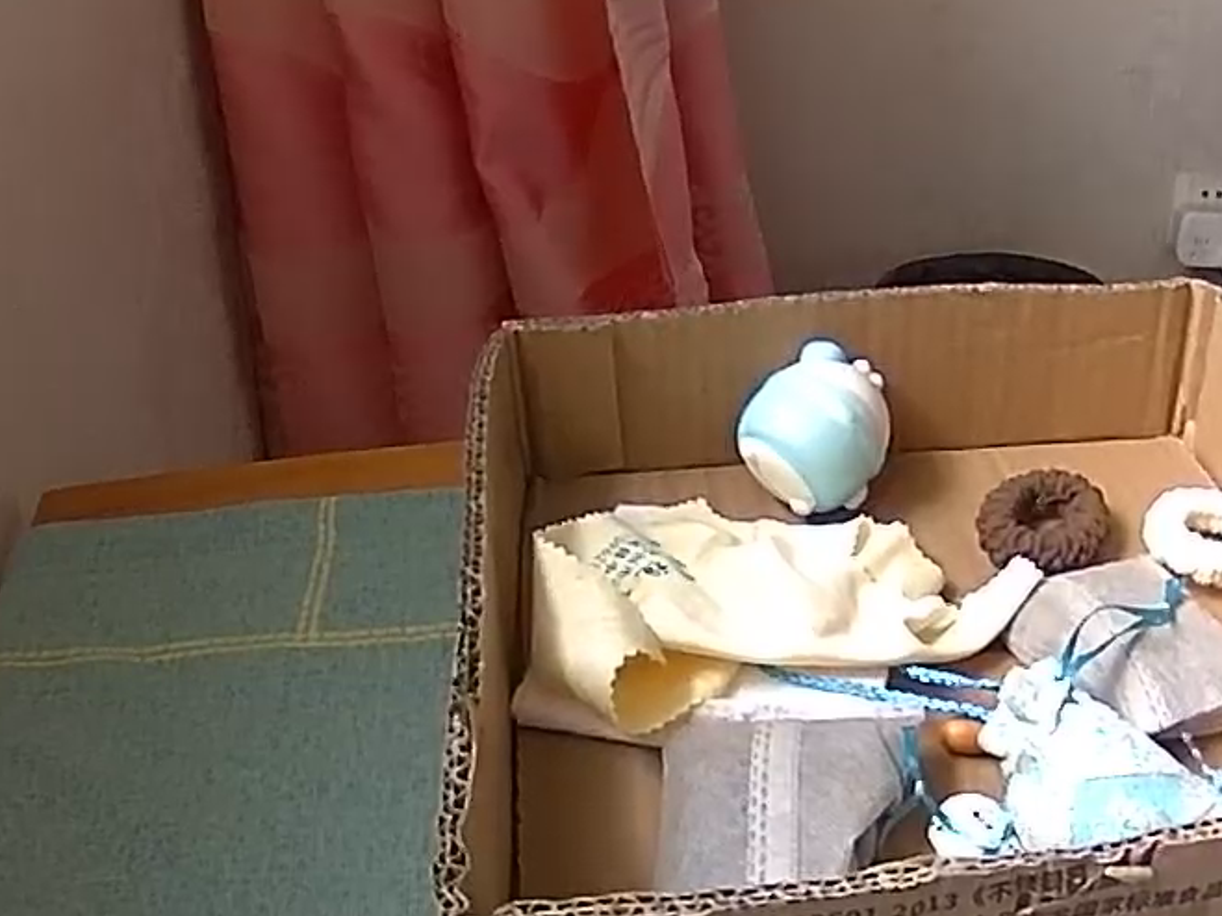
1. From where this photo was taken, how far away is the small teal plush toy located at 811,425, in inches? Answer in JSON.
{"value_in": 16.9}
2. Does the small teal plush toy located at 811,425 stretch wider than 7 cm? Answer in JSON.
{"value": false}
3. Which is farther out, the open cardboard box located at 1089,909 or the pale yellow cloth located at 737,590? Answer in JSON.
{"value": "pale yellow cloth"}
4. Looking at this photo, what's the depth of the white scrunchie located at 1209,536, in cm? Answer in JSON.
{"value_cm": 41.5}
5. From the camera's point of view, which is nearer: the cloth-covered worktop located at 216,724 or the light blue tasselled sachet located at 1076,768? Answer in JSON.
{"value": "light blue tasselled sachet"}
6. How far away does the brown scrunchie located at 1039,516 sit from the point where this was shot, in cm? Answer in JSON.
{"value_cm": 43.5}
